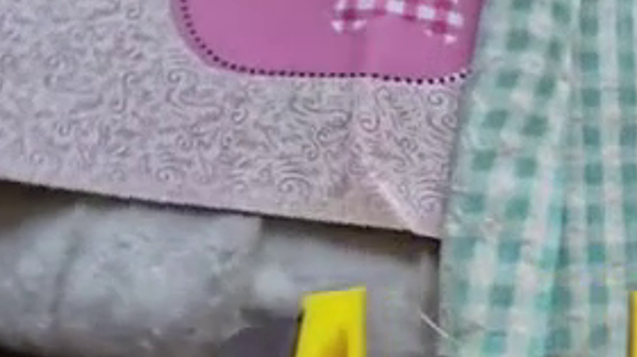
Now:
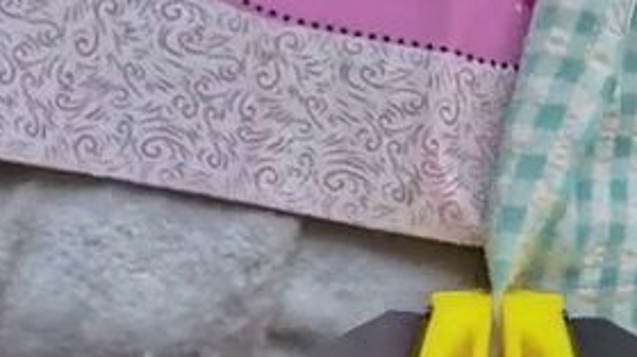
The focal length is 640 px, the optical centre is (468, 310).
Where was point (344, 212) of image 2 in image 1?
[292, 209]
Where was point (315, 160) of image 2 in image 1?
[271, 172]
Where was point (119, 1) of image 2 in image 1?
[139, 73]
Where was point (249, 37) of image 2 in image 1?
[226, 88]
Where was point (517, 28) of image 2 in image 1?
[434, 50]
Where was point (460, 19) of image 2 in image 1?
[377, 50]
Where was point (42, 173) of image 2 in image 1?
[87, 197]
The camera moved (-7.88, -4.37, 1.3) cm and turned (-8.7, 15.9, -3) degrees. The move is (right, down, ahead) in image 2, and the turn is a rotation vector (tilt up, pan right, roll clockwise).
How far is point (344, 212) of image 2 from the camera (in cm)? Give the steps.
Same point in image 1: (292, 209)
Lens distortion: small
With the camera's turn undone = (292, 209) rotated by (8.7, -15.9, 3) degrees = (76, 69)
Parallax in x = 76 − 344 = -268 px
Pixels from centre = 76 − 468 = -392 px
Depth = (focal length × move right − pixels from centre × move ahead) ÷ parallax = (640 × (-7.88) − (-392) × 1.3) ÷ (-268) = (-5043.2 − (-509.6)) ÷ (-268) = -4533.6 ÷ (-268) = 16.9 cm
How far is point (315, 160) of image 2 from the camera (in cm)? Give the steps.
Same point in image 1: (271, 172)
Lens distortion: too large to triangulate
Estimated depth ≈ 16.6 cm
